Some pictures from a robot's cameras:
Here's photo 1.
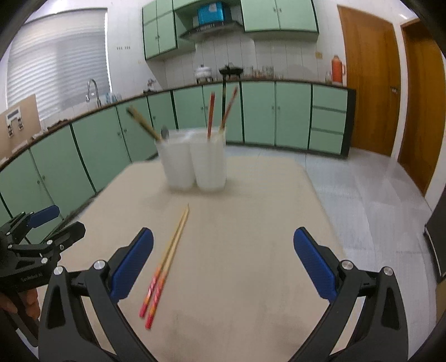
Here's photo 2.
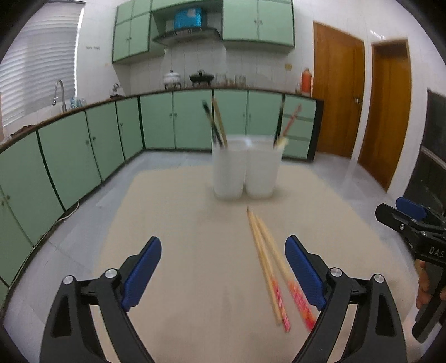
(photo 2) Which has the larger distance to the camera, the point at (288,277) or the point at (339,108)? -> point at (339,108)
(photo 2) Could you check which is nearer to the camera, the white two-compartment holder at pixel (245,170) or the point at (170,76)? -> white two-compartment holder at pixel (245,170)
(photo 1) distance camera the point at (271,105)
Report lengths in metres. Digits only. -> 1.55
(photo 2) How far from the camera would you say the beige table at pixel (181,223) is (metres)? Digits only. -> 0.31
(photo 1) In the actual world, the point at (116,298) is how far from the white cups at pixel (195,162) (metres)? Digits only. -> 0.31
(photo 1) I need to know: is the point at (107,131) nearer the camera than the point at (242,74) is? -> Yes.
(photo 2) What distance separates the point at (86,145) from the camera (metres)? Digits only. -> 1.04
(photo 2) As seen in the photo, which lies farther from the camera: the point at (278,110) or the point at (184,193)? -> point at (278,110)
